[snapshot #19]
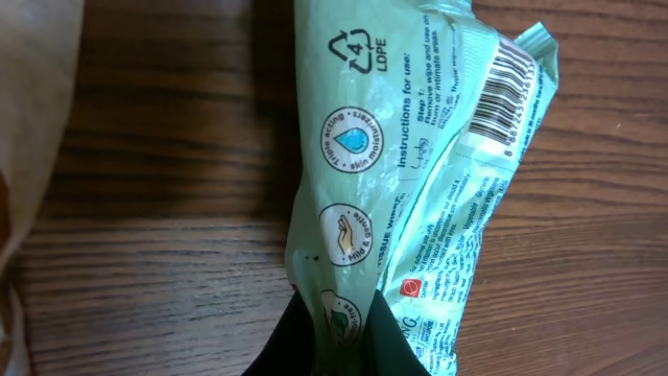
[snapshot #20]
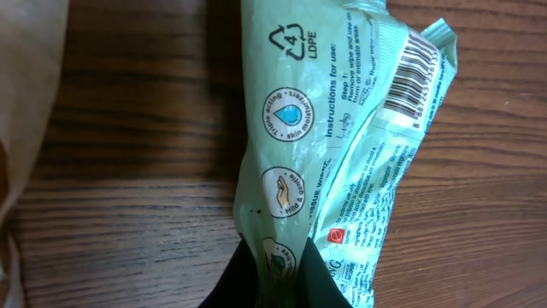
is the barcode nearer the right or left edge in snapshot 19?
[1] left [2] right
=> [2]
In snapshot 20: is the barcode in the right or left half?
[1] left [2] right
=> [2]
